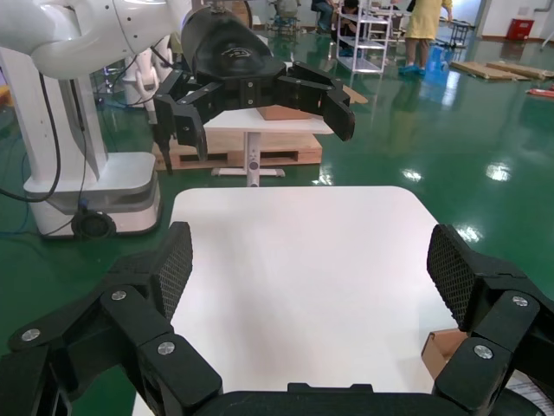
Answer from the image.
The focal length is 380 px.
(1) Roughly how far is the spot at pixel 65,139 from the box at 440,347 in the actual scene? Round it. Tell me briefly. (Use "skip" if it's out of view.)
Solution: Approximately 6 ft.
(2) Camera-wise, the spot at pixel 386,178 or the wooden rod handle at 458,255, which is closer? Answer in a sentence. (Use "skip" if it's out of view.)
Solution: skip
(3) So how far away from us is the spot at pixel 541,121 in this picture? Round it. Tell me briefly.
Solution: Somewhere near 11 ft.
(4) Quick one: the spot at pixel 479,211 nearer the lens than the spot at pixel 82,101? Write 1 for yes and 0 for no.
Solution: 0
